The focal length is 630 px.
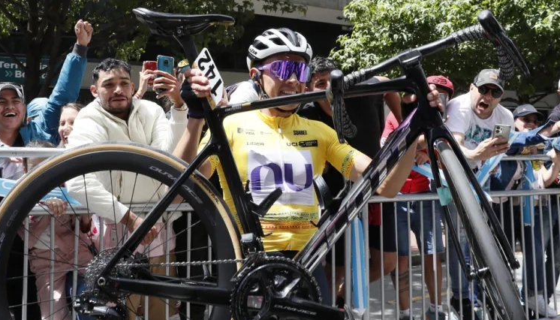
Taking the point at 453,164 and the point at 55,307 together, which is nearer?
the point at 453,164

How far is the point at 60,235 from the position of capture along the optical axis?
3.36m

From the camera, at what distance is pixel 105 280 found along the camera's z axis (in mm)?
2525

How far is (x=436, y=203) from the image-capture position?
4.69m

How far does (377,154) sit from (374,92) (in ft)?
0.92

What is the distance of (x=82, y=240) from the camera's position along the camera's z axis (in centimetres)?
322

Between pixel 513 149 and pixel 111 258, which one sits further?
pixel 513 149

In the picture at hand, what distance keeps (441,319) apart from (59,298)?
2.82 m

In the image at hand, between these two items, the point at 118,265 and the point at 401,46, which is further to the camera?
the point at 401,46

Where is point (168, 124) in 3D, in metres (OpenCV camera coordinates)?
(-0.64, -0.21, 3.61)

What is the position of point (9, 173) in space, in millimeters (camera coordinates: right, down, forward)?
(-1704, 87, 3942)

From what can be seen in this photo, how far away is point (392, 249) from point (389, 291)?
10.2 feet

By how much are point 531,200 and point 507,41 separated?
9.10ft

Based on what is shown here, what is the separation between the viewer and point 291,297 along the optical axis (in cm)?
263

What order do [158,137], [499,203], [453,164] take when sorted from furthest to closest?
[499,203] > [158,137] > [453,164]

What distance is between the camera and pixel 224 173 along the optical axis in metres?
2.76

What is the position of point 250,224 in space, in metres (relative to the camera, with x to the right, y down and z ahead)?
(-0.13, 0.28, 2.72)

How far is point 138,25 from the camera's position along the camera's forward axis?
9987mm

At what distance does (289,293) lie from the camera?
8.62ft

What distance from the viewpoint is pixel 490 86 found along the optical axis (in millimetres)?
4932

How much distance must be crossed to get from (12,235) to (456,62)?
1279cm

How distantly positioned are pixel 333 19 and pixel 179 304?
18116mm

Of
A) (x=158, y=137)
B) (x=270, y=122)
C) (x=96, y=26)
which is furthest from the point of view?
(x=96, y=26)
